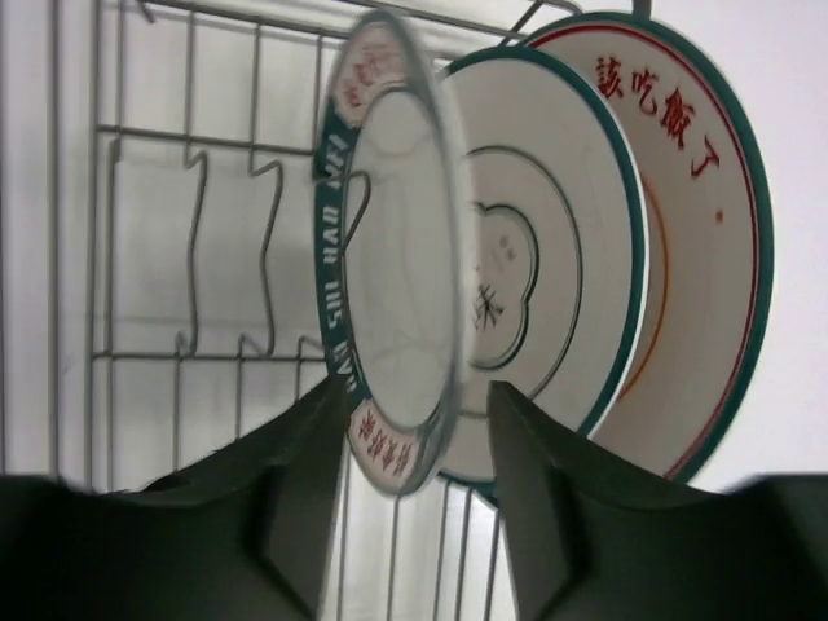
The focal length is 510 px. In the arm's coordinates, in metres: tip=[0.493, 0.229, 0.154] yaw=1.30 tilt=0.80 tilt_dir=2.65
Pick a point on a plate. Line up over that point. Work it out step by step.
Plate: pixel (679, 113)
Where the gripper would land: (357, 333)
Offset right in the image ≈ 0.077 m
Offset up in the image ≈ 0.081 m
Image right, in the arm's axes = (cos(yaw), sin(yaw)) = (cos(1.30), sin(1.30)) = (0.267, 0.964)
Image up, in the arm's axes = (-sin(yaw), cos(yaw)) = (-0.964, 0.267)
Move = offset right × image right + offset up × image up = 0.077 × (0.267, 0.964) + 0.081 × (-0.964, 0.267) = (-0.058, 0.096) m
New position = tip + move = (0.493, 0.229) + (-0.058, 0.096) = (0.435, 0.325) m
Distance to move = √((-0.058)² + 0.096²) = 0.112 m
Lined up to begin with (within 0.02 m)? 0.112 ≥ 0.02, so no
